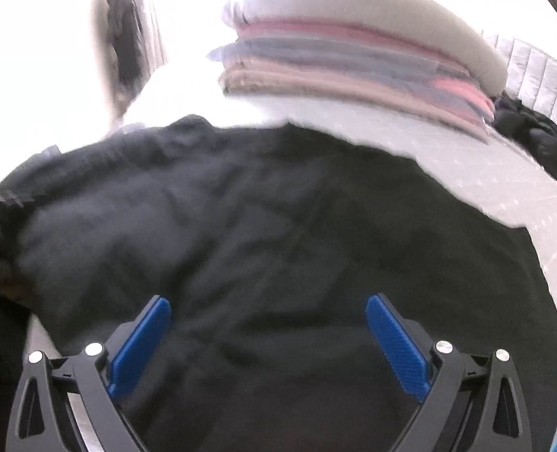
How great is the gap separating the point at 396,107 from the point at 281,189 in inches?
19.47

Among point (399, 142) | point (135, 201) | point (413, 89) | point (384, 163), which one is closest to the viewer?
point (135, 201)

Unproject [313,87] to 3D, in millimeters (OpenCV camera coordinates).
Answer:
(91, -353, 543)

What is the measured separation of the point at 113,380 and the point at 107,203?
0.632 ft

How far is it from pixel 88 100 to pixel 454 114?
7.053 ft

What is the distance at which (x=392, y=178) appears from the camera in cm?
25.3

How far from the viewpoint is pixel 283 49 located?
0.536m

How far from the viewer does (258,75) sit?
0.565m

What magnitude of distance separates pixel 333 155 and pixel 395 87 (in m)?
0.441

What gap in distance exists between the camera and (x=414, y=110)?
0.503m

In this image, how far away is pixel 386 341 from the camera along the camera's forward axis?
8.9cm

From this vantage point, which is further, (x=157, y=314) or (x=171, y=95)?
(x=171, y=95)

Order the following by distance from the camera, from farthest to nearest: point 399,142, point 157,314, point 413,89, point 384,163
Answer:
point 413,89
point 399,142
point 384,163
point 157,314

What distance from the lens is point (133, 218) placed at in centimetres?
18.1

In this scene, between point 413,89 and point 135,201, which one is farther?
point 413,89

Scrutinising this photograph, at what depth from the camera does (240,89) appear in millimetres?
605

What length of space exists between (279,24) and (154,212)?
0.616 meters

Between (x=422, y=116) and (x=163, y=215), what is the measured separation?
0.636 m

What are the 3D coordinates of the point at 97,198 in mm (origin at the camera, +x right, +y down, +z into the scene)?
(-180, -28, 192)

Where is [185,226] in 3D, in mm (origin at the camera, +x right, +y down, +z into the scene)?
(-75, 1, 188)

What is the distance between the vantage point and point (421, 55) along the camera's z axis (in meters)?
0.434

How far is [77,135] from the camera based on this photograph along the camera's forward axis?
1170 mm

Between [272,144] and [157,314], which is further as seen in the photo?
[272,144]
